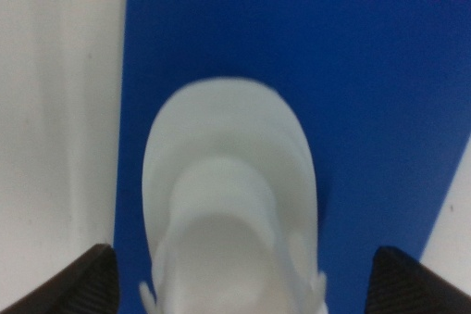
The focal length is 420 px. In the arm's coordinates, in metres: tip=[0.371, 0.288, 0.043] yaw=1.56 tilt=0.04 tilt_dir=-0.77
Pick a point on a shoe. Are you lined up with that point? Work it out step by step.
Shoe: at (233, 213)
Going straight down, the gripper lands at: (238, 252)
Gap right in the picture: about -0.002 m
Gap up in the picture: about 0.013 m
Picture right, in the arm's axes = (cos(yaw), sin(yaw)) = (cos(1.56), sin(1.56)) = (0.011, 1.000)
Picture up, in the arm's axes = (-sin(yaw), cos(yaw)) = (-1.000, 0.011)
Move = gap right * picture right + gap up * picture up = -0.002 * (0.011, 1.000) + 0.013 * (-1.000, 0.011) = (-0.013, -0.002) m
Goal = tip + move = (0.371, 0.288) + (-0.013, -0.002) = (0.358, 0.286) m
Length of the move = sqrt((-0.013)^2 + (-0.002)^2) = 0.013 m
Lined up (within 0.02 m)? 0.013 < 0.02, so yes
